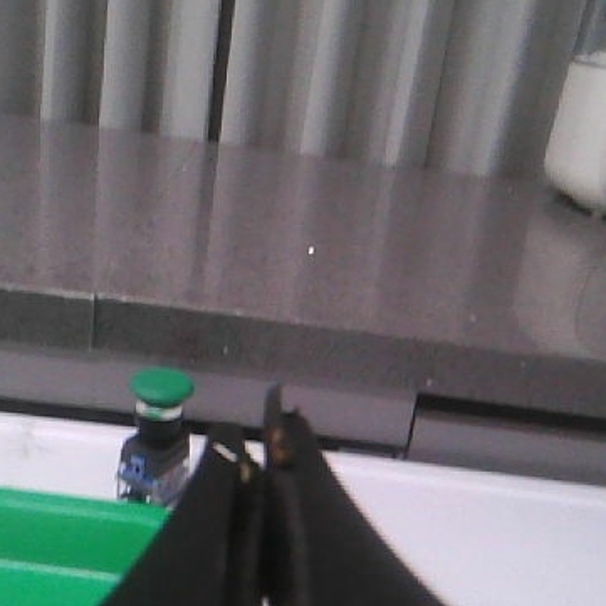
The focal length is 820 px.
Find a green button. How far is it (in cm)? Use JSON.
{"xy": [158, 386], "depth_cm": 48.1}
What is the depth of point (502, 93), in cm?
112.0
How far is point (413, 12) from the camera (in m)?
1.090
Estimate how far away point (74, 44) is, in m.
1.137
